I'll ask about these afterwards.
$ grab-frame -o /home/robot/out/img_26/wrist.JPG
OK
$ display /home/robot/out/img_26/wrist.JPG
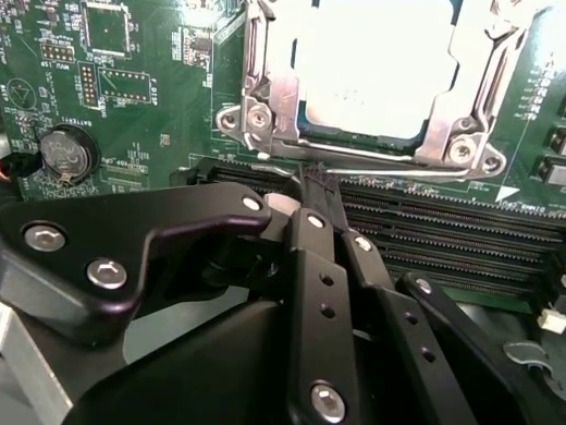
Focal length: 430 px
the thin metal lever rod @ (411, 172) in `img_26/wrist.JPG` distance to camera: 15.2 cm
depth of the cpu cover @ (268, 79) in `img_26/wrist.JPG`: 14.2 cm
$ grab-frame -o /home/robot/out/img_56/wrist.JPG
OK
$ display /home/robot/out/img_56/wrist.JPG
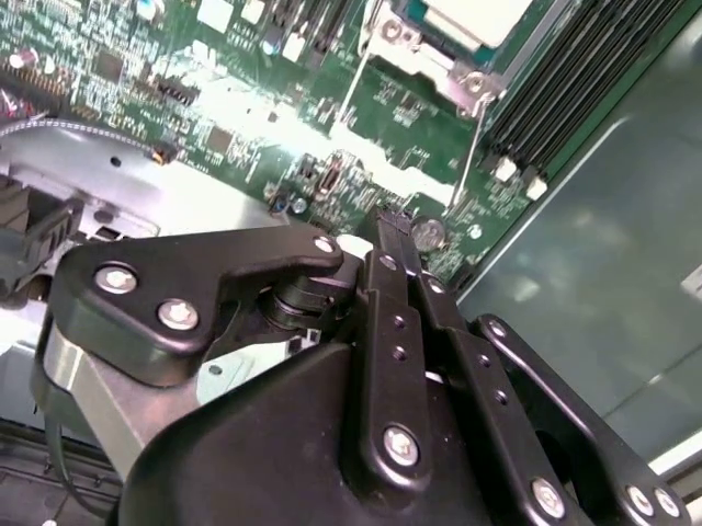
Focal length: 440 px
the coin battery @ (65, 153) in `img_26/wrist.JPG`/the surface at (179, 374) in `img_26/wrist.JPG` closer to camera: the surface at (179, 374) in `img_26/wrist.JPG`
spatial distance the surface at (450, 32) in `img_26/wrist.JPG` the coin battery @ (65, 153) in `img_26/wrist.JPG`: 14.6 cm
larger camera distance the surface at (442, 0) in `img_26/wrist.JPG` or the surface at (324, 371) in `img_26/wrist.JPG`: the surface at (442, 0) in `img_26/wrist.JPG`
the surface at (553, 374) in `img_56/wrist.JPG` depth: 11.0 cm
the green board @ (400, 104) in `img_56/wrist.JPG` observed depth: 21.2 cm
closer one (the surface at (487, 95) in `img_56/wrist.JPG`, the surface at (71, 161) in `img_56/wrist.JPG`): the surface at (487, 95) in `img_56/wrist.JPG`
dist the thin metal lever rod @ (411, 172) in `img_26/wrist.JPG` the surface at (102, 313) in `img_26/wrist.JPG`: 11.7 cm
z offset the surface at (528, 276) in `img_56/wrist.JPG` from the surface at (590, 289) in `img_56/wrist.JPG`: 4.0 cm
